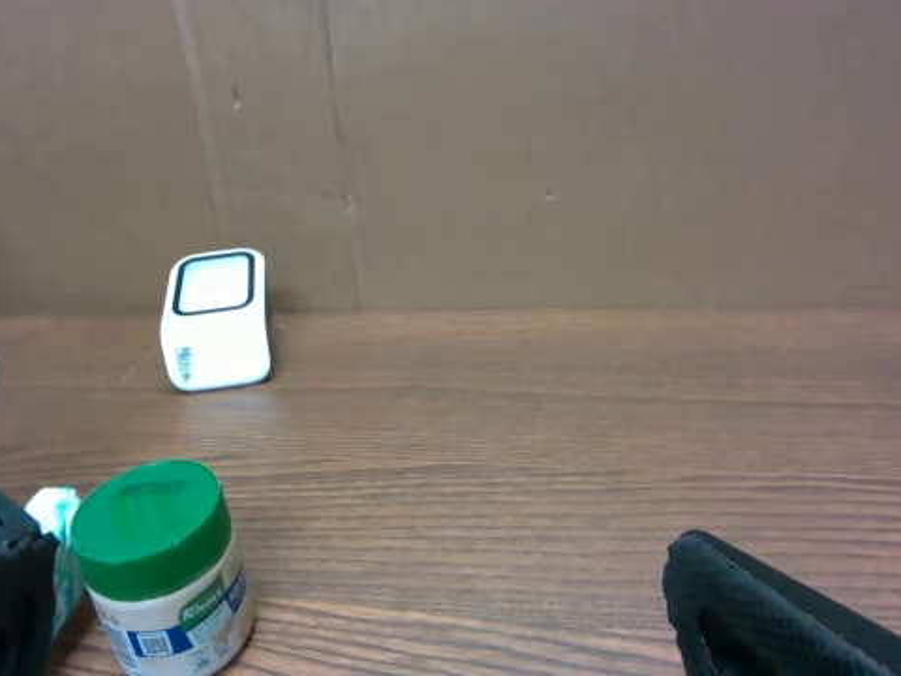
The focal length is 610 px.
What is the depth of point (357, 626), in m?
0.300
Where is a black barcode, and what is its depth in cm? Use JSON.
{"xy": [121, 641], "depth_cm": 25.8}
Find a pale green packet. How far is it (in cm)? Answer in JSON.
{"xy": [53, 506], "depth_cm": 29.6}
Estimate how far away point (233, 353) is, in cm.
51.9
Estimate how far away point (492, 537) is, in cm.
34.4
